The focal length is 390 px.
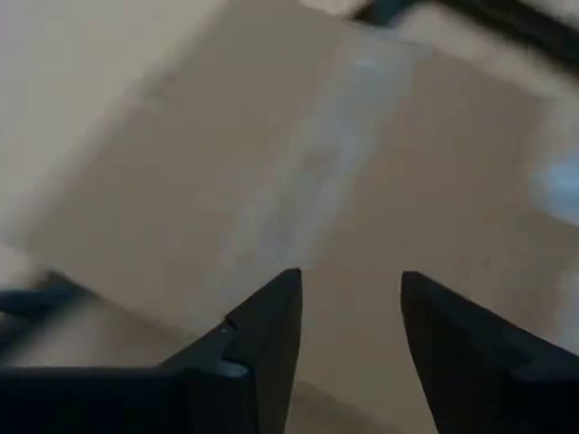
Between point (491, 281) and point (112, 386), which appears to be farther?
point (491, 281)

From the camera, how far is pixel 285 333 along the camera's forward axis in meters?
0.078

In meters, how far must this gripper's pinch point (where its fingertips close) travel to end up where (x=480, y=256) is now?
0.379

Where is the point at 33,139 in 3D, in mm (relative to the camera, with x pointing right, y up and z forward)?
(-337, 103, 539)

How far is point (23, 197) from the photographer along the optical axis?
0.507 metres

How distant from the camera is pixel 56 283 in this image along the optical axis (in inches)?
17.70

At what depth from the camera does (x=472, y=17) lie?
2.007 ft

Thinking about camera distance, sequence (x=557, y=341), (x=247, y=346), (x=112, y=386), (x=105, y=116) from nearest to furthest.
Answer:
(x=112, y=386), (x=247, y=346), (x=557, y=341), (x=105, y=116)

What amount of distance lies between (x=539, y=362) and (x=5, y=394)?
6.7 cm

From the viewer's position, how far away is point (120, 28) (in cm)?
62.3

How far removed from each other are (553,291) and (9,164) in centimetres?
68.3

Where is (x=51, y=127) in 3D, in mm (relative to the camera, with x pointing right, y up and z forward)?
(-318, 120, 545)

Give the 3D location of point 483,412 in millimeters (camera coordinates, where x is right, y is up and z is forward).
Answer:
(32, -33, 62)

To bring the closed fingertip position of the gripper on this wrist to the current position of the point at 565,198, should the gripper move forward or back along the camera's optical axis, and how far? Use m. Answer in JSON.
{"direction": "forward", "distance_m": 0.348}

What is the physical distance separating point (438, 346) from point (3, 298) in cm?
49.9

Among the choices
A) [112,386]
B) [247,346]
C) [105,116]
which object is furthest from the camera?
[105,116]

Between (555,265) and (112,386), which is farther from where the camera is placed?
(555,265)

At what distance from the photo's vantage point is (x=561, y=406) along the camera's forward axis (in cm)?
4.4

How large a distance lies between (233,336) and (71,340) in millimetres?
440

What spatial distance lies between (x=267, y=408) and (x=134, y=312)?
411 millimetres

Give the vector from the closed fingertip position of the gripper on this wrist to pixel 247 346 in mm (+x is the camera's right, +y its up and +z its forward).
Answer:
(-25, -1, -43)

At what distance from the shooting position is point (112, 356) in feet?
1.384

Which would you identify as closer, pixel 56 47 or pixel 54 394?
pixel 54 394

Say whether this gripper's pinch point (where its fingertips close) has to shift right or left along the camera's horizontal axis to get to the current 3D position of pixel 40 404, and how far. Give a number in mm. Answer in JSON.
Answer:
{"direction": "left", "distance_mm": 41}

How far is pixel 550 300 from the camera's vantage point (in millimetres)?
412

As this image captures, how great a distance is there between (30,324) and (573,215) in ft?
2.075

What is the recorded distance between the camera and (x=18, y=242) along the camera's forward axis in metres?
0.481
